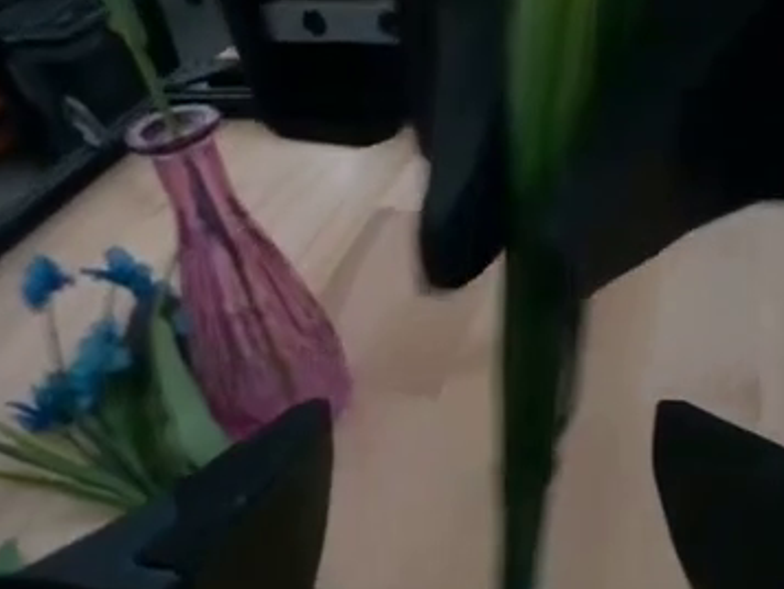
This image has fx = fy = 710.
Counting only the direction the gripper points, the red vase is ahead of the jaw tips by 0.179 m.
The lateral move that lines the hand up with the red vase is 0.083 m to the left.
